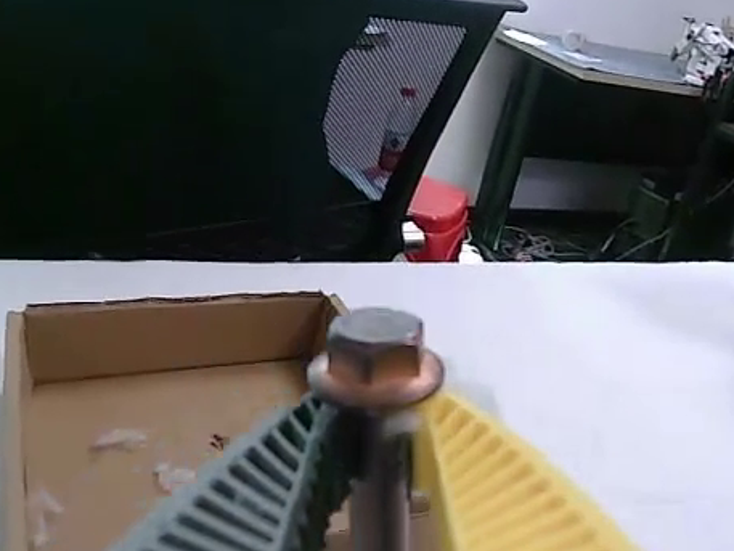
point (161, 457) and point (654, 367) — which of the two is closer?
point (161, 457)

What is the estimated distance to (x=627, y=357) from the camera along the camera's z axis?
514 millimetres

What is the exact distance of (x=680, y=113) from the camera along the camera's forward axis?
7.983 feet

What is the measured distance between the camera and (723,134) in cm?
194.8

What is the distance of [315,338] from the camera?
449 mm

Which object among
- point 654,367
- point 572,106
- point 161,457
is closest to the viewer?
point 161,457

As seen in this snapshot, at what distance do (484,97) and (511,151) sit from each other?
0.213 metres

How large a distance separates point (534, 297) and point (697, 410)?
16.2 centimetres

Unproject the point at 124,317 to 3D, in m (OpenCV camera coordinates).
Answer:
(-0.128, 0.022, 0.394)

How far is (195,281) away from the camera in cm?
52.4

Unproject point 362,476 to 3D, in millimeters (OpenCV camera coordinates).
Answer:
(-1, 33, 121)

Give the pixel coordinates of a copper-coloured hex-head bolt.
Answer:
(378, 347)

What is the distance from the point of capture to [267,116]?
2.467 ft

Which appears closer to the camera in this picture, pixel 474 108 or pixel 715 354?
pixel 715 354

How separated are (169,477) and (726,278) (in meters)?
0.594

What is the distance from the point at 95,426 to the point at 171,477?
0.171 feet

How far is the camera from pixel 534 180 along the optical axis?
8.233ft

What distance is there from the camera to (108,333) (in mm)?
395
